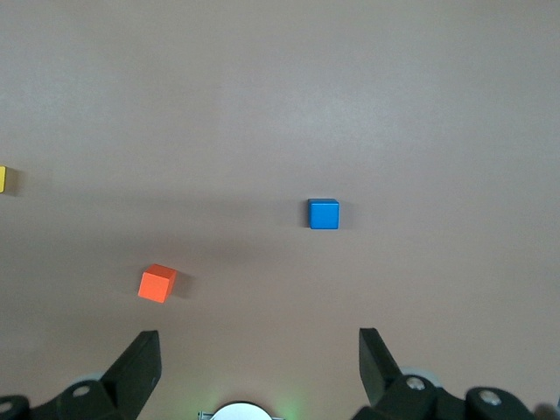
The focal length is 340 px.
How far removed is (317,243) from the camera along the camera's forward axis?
66.0 centimetres

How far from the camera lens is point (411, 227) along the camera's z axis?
655mm

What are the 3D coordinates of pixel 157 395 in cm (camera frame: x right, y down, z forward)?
(-26.5, 39.4, 71.6)

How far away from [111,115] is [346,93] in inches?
16.91

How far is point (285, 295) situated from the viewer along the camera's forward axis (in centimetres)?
67.8

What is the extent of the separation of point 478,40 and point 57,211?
0.84m

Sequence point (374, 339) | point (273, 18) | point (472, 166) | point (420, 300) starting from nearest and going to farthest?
point (374, 339), point (273, 18), point (472, 166), point (420, 300)

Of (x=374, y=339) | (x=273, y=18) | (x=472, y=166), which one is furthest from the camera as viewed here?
(x=472, y=166)

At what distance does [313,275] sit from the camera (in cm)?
67.1

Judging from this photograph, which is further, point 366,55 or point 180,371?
point 180,371

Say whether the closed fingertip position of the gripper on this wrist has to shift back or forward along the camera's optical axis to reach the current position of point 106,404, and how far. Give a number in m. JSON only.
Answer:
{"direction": "back", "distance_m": 0.068}

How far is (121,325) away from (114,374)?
0.66m

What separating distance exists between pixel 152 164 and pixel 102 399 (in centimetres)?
58.3

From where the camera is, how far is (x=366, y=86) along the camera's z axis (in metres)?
0.61

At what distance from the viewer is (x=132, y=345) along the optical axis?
5.19 inches

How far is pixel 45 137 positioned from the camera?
2.036ft

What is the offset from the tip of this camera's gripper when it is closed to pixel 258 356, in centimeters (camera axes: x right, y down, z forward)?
(-3.8, 24.2, 53.7)

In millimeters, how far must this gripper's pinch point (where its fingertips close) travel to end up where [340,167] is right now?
507

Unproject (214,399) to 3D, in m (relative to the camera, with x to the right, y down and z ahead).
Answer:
(-0.144, 0.402, 0.719)

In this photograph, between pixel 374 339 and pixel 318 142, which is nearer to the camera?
pixel 374 339

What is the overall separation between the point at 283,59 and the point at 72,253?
54.8 cm

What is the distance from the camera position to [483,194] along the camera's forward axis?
0.65 meters

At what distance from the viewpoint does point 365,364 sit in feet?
0.46

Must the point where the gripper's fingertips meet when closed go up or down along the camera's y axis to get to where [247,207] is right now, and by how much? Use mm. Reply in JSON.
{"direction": "up", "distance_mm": 67}

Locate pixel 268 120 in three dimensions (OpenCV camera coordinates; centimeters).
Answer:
(-2.6, -16.7, 62.0)

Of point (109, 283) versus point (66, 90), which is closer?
point (66, 90)

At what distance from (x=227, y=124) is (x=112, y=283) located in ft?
1.28
